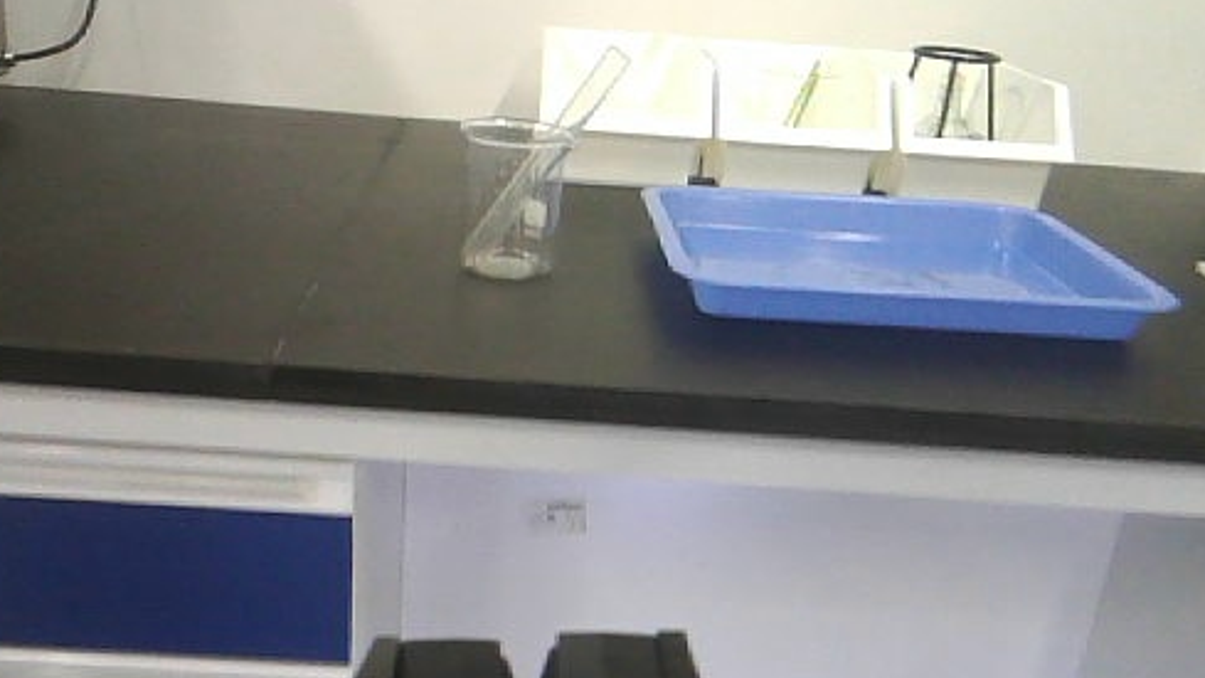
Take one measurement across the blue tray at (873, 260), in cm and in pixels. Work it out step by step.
Physical span ≈ 32.9 cm
Endpoints: (663, 248), (1145, 277)
Span in pixels = √((1145 − 663)² + (277 − 248)²) = 483 px
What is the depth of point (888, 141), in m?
1.074
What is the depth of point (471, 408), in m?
0.688
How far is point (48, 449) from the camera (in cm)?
71.9
